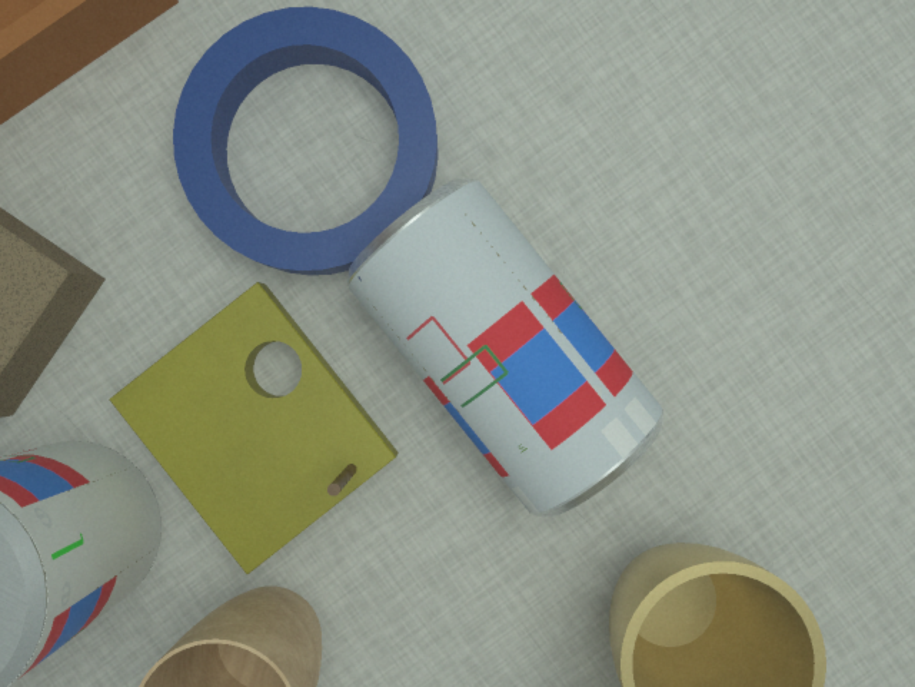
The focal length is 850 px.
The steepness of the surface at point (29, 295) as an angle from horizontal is 0°.
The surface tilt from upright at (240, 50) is 90°.
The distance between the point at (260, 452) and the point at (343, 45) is 16.9 cm.
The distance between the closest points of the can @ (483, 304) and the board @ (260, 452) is 3.1 cm.
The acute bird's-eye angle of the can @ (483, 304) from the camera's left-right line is 51°.
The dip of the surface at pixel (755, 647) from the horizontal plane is 80°.
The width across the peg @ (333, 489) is 0.5 cm.
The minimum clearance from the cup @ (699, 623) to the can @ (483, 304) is 3.4 cm.
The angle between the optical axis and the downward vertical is 0°.
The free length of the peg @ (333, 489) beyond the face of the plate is 5.0 cm.
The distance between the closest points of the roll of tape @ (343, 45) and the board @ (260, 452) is 0.8 cm.
